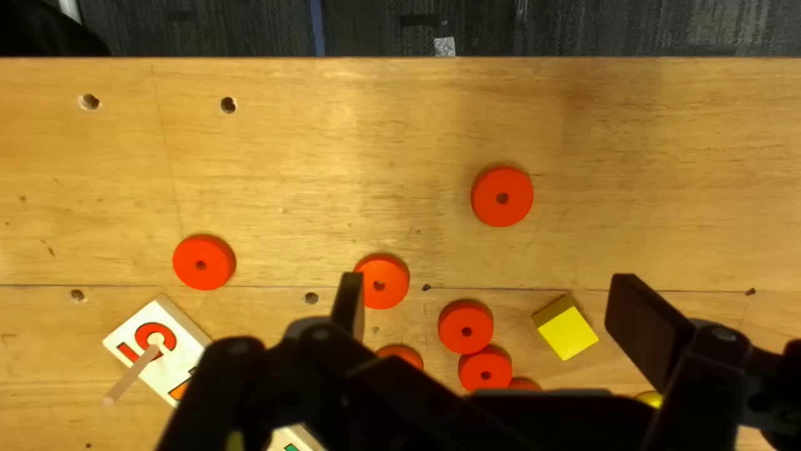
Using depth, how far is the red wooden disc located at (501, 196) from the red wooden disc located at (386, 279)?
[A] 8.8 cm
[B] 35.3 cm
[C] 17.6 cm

A

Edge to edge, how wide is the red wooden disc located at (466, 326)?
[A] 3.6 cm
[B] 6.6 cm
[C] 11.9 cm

A

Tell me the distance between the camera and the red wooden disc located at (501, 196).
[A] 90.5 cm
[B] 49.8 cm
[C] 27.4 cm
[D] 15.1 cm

C

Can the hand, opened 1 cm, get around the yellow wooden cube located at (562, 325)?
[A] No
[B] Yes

A

